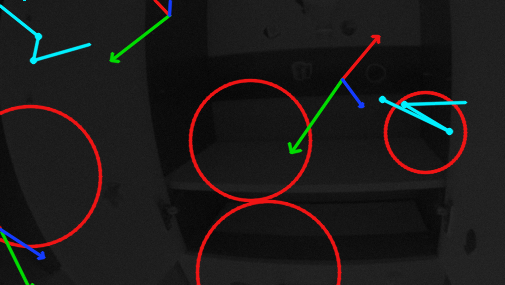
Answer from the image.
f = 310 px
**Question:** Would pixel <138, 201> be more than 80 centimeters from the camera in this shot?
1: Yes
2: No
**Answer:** 2

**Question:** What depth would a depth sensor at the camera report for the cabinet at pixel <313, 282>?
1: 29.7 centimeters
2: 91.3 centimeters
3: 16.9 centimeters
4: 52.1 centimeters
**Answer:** 4

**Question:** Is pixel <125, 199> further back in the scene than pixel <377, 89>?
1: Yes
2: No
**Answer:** 2

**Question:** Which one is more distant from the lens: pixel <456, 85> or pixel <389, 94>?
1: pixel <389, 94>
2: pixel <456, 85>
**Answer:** 1

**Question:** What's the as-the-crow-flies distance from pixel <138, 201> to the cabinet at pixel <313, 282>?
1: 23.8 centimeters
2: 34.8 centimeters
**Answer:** 2

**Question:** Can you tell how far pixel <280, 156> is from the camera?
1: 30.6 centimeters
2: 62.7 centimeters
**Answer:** 2

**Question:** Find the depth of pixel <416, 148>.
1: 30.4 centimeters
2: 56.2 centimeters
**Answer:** 2

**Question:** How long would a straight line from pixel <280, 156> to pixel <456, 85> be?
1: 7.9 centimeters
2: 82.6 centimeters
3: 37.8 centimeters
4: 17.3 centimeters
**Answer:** 3

